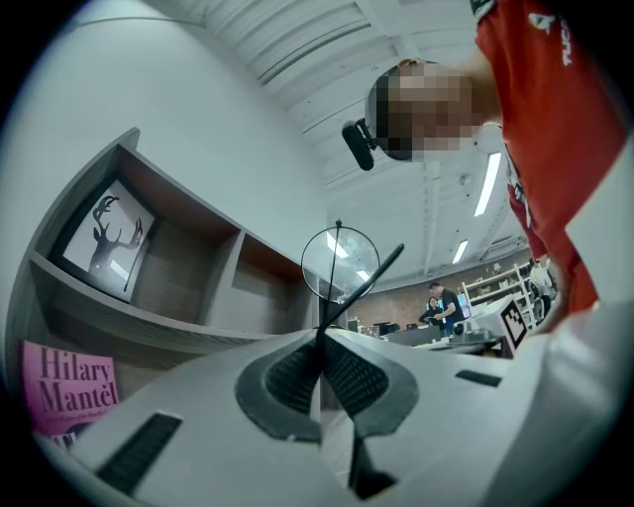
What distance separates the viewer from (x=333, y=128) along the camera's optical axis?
1360 millimetres

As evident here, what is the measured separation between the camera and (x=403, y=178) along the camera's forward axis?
1.84 metres

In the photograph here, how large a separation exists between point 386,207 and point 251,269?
8.082ft

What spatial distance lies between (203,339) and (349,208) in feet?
7.97

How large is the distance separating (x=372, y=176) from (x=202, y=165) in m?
2.03

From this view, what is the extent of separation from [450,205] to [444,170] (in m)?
0.81

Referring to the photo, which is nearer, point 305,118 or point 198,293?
point 198,293

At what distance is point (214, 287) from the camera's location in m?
0.27

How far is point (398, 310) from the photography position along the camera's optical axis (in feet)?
13.25

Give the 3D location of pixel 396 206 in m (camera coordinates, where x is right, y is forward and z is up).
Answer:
(1.331, 2.276, 0.796)

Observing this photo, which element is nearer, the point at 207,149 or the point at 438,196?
the point at 207,149

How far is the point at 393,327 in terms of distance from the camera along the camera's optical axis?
2.47 m

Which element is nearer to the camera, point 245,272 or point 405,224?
point 245,272

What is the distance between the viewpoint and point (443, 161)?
1.49m

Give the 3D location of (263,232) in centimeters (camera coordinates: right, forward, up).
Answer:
(-21.3, 56.4, 8.5)

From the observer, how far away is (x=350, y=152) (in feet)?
5.22

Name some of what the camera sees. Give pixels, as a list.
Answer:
- glasses [340,261]

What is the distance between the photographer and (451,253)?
3343 millimetres
